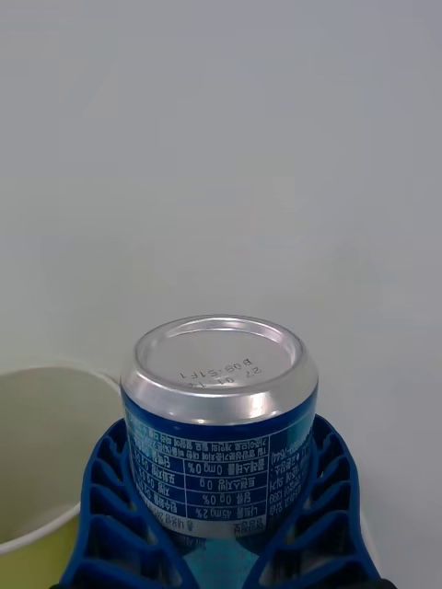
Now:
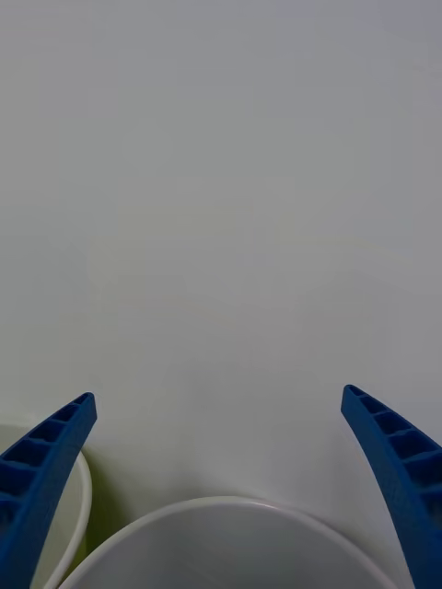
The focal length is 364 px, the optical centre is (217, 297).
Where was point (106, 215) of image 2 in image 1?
[146, 217]
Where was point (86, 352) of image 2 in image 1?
[126, 320]
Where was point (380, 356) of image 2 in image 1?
[344, 334]
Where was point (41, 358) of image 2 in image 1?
[89, 322]
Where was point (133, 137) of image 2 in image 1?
[170, 158]
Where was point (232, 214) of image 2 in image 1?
[245, 226]
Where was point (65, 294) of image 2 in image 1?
[111, 274]
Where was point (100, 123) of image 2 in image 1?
[144, 144]
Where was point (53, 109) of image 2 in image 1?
[105, 127]
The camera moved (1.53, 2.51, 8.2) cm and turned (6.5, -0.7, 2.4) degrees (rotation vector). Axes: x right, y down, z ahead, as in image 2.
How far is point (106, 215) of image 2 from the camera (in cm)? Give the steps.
Match in image 1: (146, 217)
Lens distortion: small
Without the rotation = (146, 217) rotated by (-6.5, 0.7, -2.4) degrees = (149, 262)
Shift in y = 262 - 215 = 47 px
Pixels from centre = 262 - 297 = -35 px
Depth = (focal length * move down - pixels from centre * move ahead) / shift = (364 * 2.51 - (-35) * 8.2) / 47 = (913.64 - (-287)) / 47 = 1200.64 / 47 = 25.5 cm
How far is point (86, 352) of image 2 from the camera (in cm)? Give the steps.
Match in image 1: (126, 320)
Lens distortion: small
Without the rotation = (126, 320) rotated by (-6.5, 0.7, -2.4) degrees = (131, 366)
Shift in x = 131 - 86 = 45 px
Pixels from centre = 131 - 217 = -86 px
Depth = (focal length * move right - pixels from centre * move ahead) / shift = (364 * 1.53 - (-86) * 8.2) / 45 = (556.92 - (-705.2)) / 45 = 1262.12 / 45 = 28.0 cm
